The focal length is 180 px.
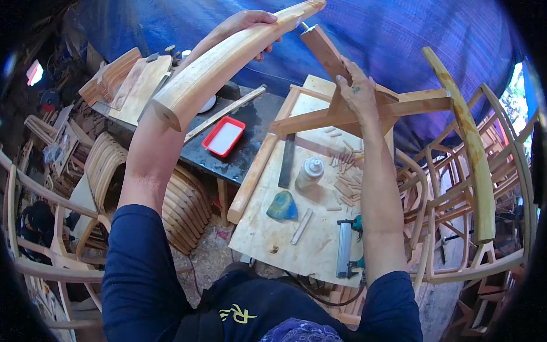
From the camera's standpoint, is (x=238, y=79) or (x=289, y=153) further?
(x=238, y=79)

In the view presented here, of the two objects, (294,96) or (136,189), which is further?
(294,96)

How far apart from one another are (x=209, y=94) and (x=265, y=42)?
5.92 inches

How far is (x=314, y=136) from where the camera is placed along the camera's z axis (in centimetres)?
74.4

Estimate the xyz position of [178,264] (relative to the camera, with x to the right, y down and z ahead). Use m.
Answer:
(-0.792, 0.801, 1.215)

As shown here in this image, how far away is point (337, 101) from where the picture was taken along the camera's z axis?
0.47 metres

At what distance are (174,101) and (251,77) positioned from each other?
116.8 centimetres

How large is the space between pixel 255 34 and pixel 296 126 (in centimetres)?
41.8

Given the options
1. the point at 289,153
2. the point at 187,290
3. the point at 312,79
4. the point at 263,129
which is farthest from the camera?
the point at 187,290

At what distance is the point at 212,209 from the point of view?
4.718 ft

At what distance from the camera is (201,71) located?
16.9 cm

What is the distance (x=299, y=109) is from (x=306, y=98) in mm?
79

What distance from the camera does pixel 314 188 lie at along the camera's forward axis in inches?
25.40

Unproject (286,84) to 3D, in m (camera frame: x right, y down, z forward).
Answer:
(0.096, -0.625, 1.195)

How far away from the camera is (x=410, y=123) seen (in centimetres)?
101.1

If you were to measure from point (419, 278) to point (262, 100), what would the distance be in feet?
4.30

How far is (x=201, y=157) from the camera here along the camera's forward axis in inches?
27.69

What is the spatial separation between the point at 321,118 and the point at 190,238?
3.776ft

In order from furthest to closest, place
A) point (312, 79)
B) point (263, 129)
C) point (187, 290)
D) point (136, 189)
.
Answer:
point (187, 290) → point (312, 79) → point (263, 129) → point (136, 189)

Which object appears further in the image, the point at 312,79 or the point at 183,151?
the point at 312,79

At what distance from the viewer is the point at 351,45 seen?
82.7 cm

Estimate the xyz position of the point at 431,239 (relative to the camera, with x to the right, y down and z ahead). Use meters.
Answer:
(0.929, 0.412, 0.695)

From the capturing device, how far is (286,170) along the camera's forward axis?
668 mm
